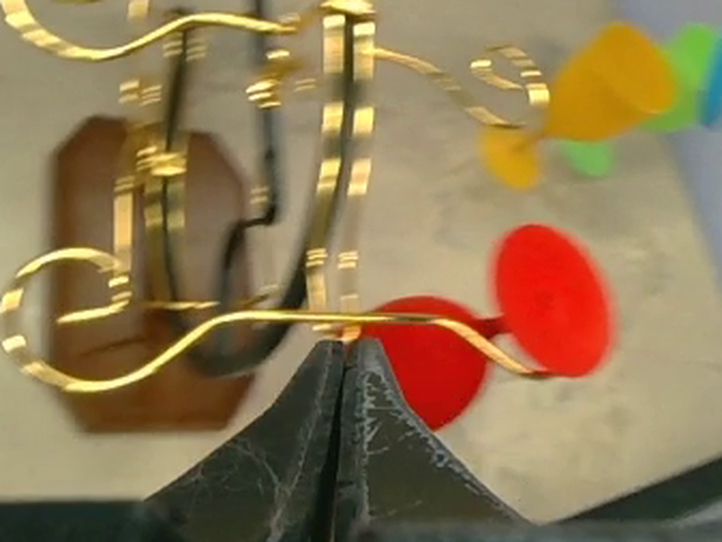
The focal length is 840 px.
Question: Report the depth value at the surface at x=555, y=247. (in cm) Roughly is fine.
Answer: 40

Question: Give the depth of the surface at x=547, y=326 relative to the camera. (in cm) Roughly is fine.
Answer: 38

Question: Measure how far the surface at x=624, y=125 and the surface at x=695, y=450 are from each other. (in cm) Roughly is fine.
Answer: 33

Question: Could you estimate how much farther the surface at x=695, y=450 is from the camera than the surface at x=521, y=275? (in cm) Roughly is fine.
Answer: 41

